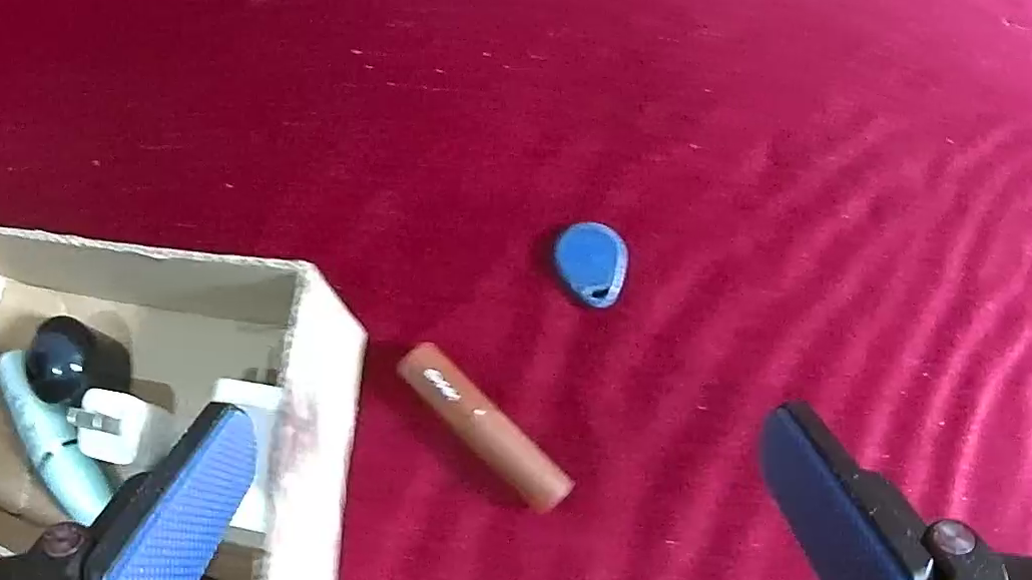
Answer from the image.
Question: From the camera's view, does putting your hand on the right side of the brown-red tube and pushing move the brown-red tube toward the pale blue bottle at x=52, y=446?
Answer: Yes

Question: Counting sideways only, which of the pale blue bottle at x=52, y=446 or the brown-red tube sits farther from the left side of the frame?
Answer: The brown-red tube

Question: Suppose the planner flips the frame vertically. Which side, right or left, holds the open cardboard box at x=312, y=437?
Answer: Left

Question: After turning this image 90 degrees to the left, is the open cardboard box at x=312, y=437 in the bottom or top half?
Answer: Bottom

